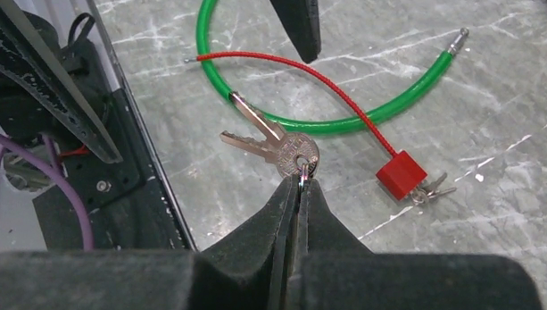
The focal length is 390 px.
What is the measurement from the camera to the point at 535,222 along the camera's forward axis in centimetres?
30.5

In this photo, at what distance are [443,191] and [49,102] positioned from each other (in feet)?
0.987

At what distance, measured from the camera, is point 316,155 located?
0.147 m

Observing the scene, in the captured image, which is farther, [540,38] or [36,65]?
[540,38]

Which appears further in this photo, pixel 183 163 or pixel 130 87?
pixel 130 87

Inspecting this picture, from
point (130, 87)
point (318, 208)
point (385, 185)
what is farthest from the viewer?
point (130, 87)

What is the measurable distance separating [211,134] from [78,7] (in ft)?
0.840

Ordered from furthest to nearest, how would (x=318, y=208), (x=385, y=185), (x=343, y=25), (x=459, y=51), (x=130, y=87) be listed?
(x=130, y=87), (x=343, y=25), (x=459, y=51), (x=385, y=185), (x=318, y=208)

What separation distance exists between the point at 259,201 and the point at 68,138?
0.200 metres

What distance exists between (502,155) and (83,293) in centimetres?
36.5

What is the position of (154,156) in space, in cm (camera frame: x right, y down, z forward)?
(-12.1, 0.1, 41.4)

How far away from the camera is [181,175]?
0.399 metres

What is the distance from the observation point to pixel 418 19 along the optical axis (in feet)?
1.245

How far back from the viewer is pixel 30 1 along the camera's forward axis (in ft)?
1.685

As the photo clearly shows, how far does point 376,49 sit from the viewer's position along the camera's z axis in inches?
15.06

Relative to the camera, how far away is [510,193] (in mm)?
316

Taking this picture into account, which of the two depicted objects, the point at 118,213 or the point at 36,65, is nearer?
the point at 36,65

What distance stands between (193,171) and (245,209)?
2.68 inches

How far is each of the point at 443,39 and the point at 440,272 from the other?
15.39 inches

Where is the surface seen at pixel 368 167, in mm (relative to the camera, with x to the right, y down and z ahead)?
(89, 12, 353)

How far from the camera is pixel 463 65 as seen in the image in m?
0.355

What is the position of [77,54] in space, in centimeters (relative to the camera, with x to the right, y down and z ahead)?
(-22.1, -11.4, 45.7)

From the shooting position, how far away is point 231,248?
83 mm
